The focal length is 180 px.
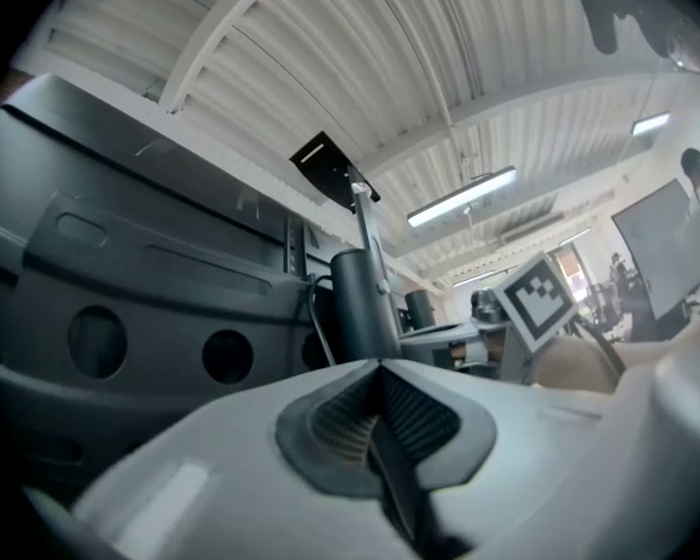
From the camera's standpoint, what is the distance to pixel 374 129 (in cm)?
114.4

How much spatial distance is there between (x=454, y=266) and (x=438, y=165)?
103.76 inches

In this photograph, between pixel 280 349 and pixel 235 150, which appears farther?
pixel 235 150

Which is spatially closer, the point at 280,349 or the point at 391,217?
the point at 280,349

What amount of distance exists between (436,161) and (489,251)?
8.782 feet

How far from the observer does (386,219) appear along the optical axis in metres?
2.219

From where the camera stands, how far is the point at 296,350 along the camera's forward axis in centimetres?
12.5

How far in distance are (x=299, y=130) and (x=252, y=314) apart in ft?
5.012

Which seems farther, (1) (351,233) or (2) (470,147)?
(1) (351,233)

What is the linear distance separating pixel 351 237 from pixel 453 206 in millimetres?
1117

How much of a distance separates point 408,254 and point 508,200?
175.5 centimetres

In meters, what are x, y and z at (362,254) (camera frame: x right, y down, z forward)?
(0.011, -0.023, 0.162)

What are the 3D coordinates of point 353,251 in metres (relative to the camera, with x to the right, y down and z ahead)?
(0.003, -0.025, 0.161)

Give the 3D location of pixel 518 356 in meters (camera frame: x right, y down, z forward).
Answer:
(0.135, 0.066, 0.107)

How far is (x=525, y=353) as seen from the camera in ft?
0.338

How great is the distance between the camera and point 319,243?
14.47 inches

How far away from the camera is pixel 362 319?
142 mm

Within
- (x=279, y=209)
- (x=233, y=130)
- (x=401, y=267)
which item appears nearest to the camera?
(x=279, y=209)

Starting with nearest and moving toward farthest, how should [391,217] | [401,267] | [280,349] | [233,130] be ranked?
[280,349] < [233,130] < [391,217] < [401,267]

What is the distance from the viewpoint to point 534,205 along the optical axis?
2.030 meters

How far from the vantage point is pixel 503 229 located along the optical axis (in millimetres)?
2685

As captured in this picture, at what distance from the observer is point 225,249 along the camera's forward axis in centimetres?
19.1

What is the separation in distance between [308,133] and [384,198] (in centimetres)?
104.5
